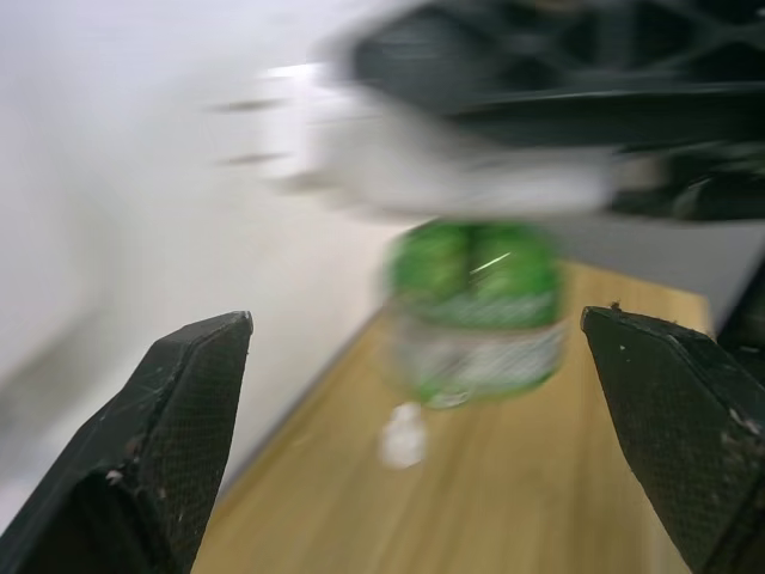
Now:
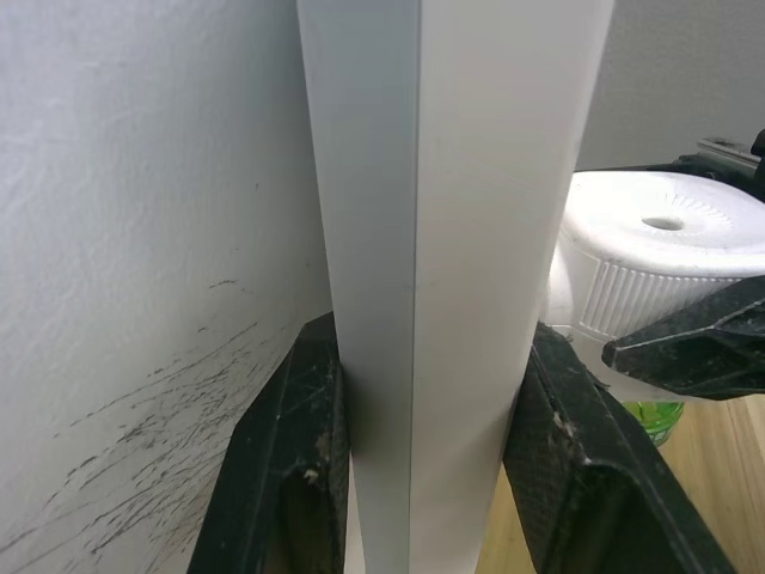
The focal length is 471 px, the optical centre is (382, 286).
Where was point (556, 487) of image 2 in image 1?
on the gripper
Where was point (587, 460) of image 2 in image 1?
moved
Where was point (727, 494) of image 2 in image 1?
[614, 519]
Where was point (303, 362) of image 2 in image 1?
on the gripper
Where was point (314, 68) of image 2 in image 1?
out of view
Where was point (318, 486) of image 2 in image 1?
on the gripper
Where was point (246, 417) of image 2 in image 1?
on the gripper
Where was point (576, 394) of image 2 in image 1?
on the gripper
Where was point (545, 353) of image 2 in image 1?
on the gripper
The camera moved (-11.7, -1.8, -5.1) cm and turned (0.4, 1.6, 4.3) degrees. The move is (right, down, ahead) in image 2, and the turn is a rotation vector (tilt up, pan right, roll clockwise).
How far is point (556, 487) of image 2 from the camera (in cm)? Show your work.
Match in image 1: it moves with the camera, so can't triangulate
Depth by eye ≈ 6.1 cm
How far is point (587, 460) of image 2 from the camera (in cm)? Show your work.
Match in image 1: it moved, so can't triangulate
Depth by eye ≈ 5.7 cm
